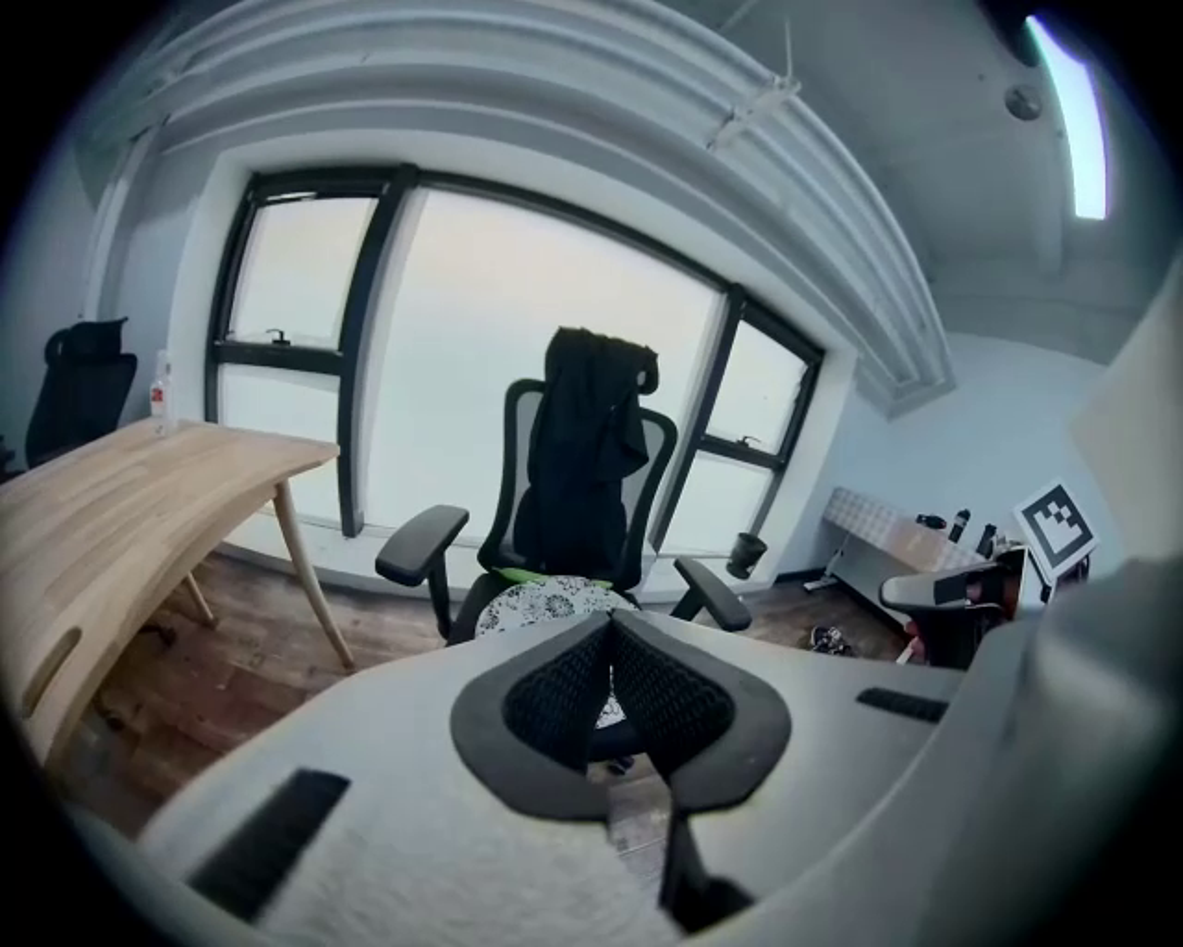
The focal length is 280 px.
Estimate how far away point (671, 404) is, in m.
1.42
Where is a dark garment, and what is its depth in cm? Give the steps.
Pixel: (588, 435)
Opposite edges: (531, 445), (640, 465)
Size in the image = √((640 − 531)² + (465 − 445)²) = 111 px
Physical size ≈ 30.8 cm
Depth = focal length × physical size / size in the image = 280 × 30.8 / 111 = 77.7 cm
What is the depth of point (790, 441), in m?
1.72
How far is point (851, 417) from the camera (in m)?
1.51
